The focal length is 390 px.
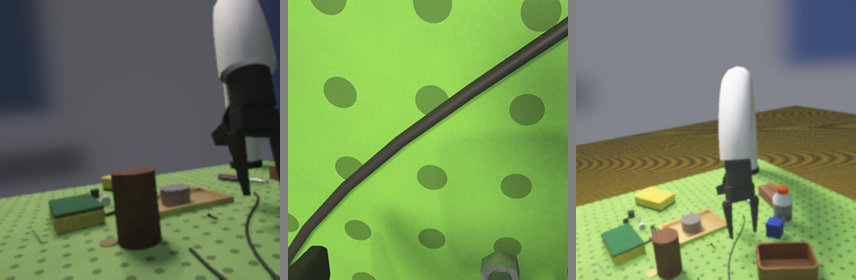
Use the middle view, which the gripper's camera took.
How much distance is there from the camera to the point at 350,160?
0.13 m

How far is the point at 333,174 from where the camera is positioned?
0.443 feet

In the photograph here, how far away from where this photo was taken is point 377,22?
0.10 meters

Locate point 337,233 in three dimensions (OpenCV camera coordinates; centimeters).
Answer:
(-3.3, 3.4, 14.9)

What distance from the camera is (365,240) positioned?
14.9 cm

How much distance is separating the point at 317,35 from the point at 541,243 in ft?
0.32

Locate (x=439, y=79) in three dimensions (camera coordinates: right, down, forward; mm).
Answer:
(3, -17, 110)

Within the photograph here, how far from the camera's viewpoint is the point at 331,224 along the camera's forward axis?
0.484ft

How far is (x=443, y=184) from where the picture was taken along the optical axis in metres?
0.13

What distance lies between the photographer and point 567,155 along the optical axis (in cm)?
11.4

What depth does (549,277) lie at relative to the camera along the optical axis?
141 mm

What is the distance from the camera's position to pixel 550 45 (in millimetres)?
95

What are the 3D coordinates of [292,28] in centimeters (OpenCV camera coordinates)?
(-3.7, -3.0, 11.1)
